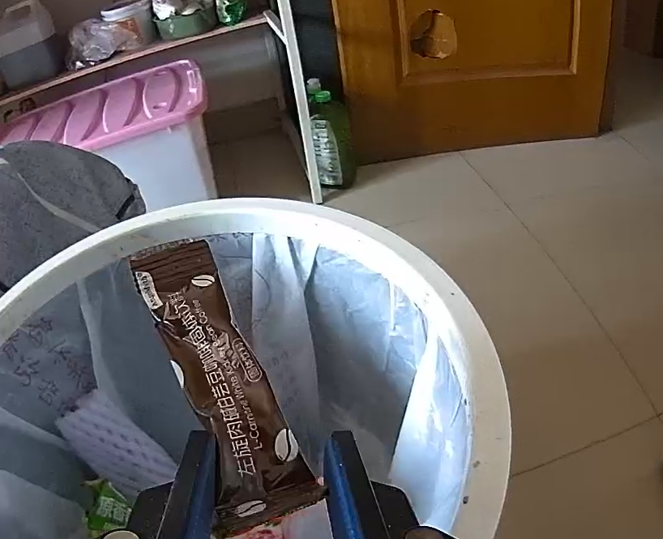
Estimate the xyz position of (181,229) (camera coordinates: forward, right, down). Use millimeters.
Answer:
(250, -77, -21)

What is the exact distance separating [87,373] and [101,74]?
1098 millimetres

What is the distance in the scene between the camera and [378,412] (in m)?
0.271

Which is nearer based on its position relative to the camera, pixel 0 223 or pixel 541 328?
pixel 0 223

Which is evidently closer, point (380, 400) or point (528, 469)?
point (380, 400)

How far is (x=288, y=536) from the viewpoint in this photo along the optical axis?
202mm

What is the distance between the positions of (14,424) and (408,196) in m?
1.020

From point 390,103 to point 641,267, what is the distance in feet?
2.227

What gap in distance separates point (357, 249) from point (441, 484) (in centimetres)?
10.6

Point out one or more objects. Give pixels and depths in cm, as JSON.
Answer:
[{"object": "bin", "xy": [464, 347], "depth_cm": 16.6}, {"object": "brown coffee sachet", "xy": [221, 379], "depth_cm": 12.7}]

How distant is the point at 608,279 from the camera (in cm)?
90.0

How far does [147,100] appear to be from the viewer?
0.925 meters

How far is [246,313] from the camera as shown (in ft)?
0.879

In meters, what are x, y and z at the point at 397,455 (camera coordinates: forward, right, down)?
(0.205, 0.030, 0.080)

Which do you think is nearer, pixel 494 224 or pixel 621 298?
pixel 621 298

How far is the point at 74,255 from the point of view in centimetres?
23.3

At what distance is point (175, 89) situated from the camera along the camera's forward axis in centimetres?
94.9

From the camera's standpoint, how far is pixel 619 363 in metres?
0.751
